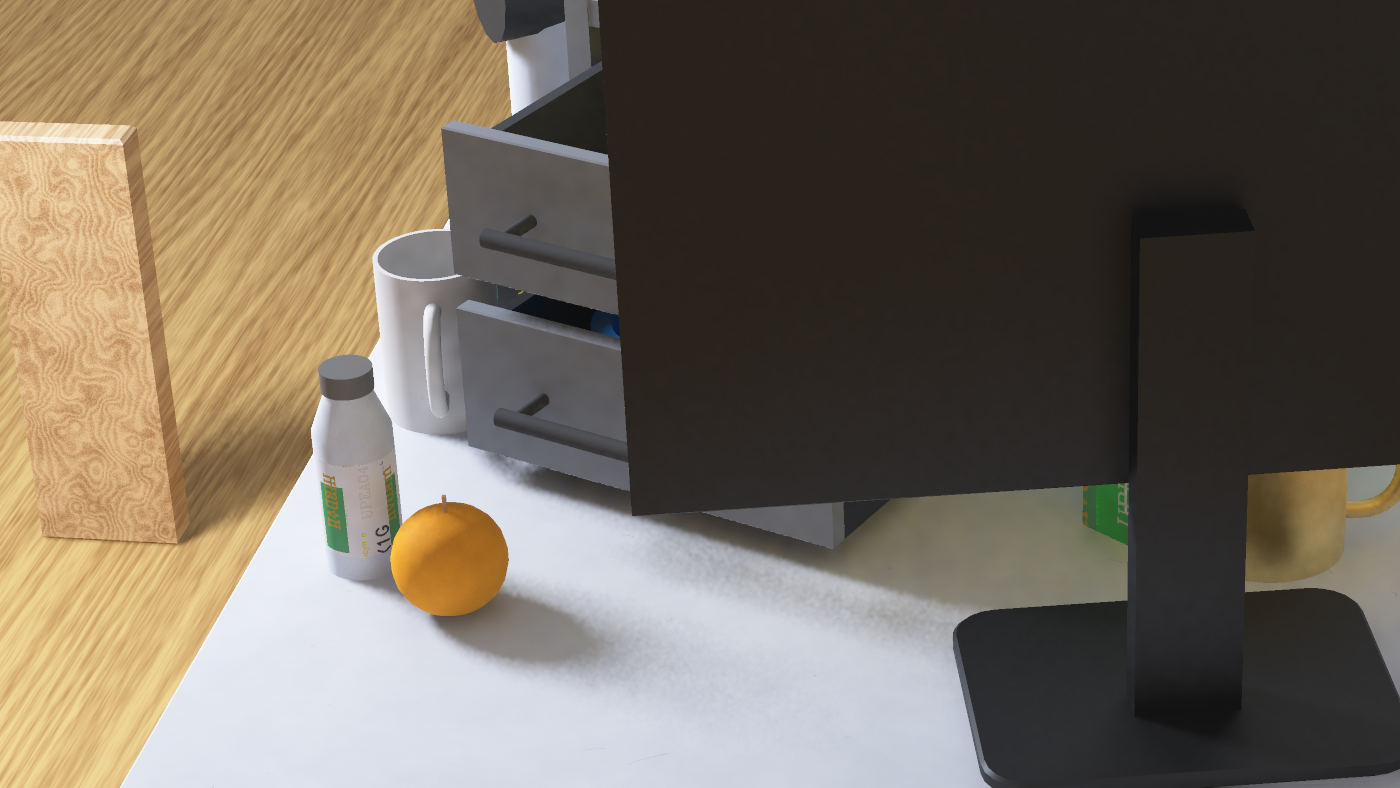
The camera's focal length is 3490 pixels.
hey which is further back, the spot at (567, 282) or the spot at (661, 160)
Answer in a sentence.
The spot at (567, 282) is the more distant one.
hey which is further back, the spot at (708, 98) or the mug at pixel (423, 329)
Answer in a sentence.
The mug at pixel (423, 329) is the more distant one.
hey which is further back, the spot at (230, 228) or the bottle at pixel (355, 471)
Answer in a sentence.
The spot at (230, 228) is the more distant one.
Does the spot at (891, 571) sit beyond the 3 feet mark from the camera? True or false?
true
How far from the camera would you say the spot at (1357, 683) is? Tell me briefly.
About 5.9 feet.
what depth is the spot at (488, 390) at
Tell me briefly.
Roughly 6.6 feet.
